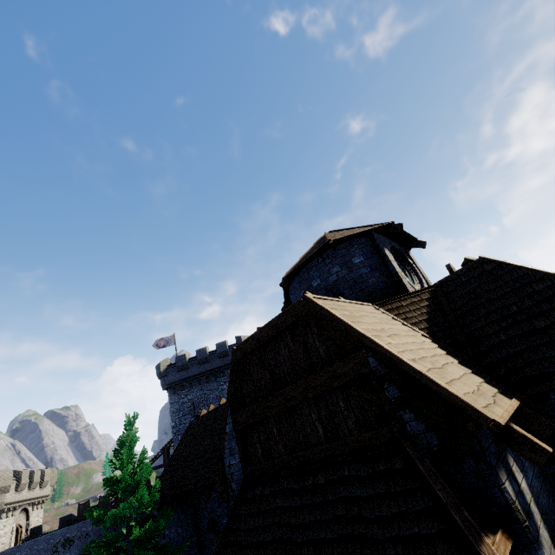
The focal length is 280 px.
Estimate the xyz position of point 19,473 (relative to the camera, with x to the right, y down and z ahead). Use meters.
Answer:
(-28.38, 21.61, 30.53)

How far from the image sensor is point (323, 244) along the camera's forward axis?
32.5 ft

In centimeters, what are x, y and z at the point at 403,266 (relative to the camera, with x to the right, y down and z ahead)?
(515, -44, 1132)

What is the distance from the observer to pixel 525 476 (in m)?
4.64

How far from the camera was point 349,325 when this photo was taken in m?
5.29

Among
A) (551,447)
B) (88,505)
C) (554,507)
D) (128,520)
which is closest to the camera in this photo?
(554,507)

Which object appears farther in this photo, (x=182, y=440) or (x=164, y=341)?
(x=164, y=341)

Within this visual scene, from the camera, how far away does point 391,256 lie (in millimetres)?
9781

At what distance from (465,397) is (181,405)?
33.8m

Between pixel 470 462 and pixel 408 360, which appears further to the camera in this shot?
pixel 408 360

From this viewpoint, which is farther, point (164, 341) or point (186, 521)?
point (164, 341)

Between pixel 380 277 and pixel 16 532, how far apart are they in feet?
157

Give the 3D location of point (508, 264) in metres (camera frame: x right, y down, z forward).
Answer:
(5.83, -0.32, 7.00)

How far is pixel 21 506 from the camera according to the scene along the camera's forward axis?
3108 centimetres

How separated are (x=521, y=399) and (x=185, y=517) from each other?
612 inches

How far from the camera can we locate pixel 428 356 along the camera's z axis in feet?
17.9

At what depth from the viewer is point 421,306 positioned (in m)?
8.01

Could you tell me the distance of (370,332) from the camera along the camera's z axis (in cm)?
540

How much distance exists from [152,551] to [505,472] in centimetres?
1470

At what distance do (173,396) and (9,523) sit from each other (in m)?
20.0

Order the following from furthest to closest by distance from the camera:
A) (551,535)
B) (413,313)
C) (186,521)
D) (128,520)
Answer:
(186,521)
(128,520)
(413,313)
(551,535)

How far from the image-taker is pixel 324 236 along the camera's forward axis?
12.6m

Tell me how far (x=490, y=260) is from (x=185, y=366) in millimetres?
32739
